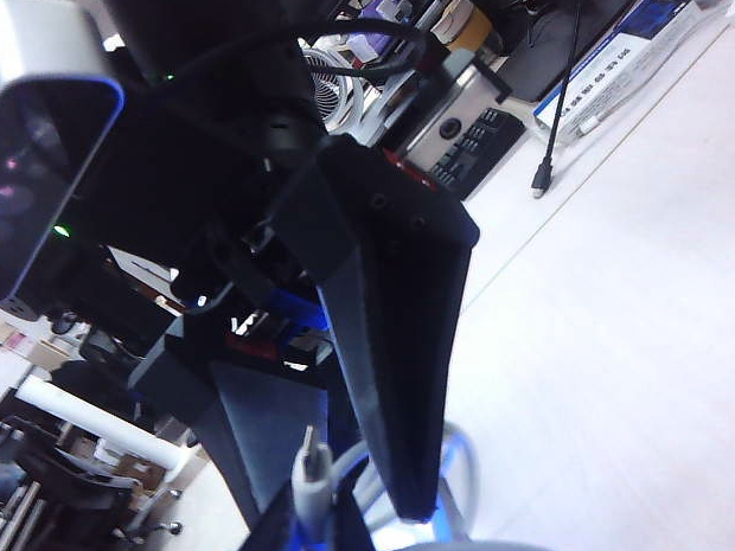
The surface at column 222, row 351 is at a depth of 17 centimeters.
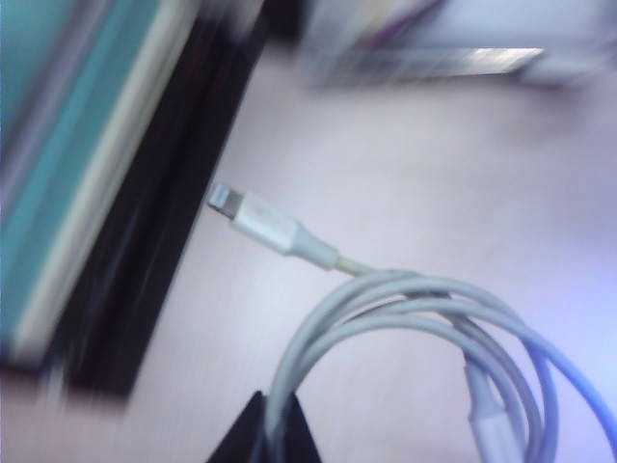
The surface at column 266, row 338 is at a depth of 29 centimeters.
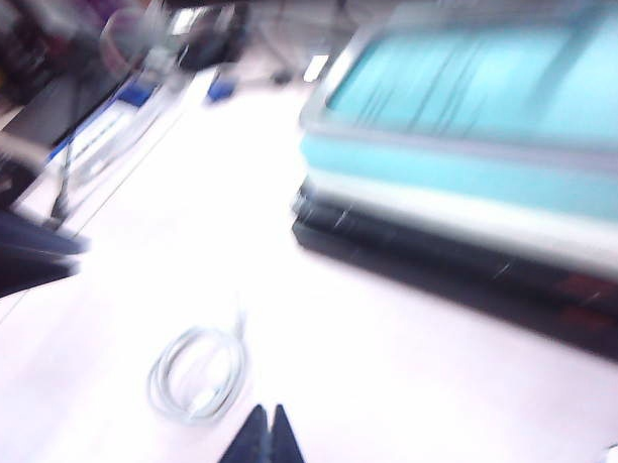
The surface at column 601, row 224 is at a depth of 25 centimeters.
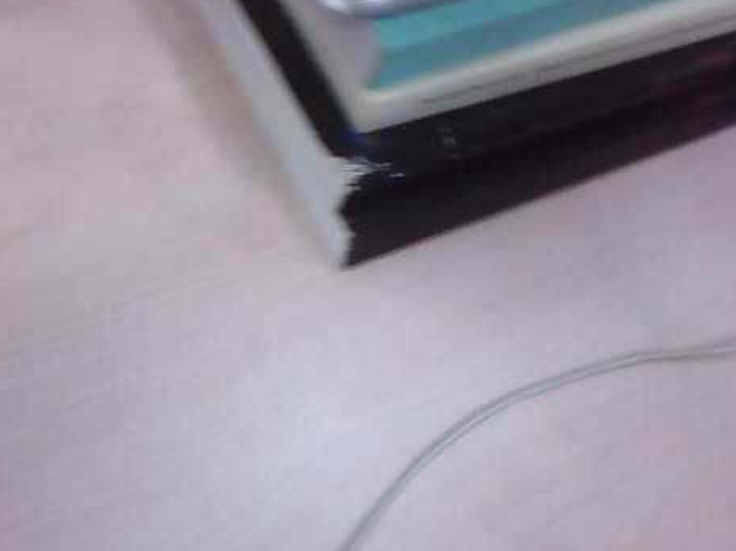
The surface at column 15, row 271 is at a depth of 31 centimeters.
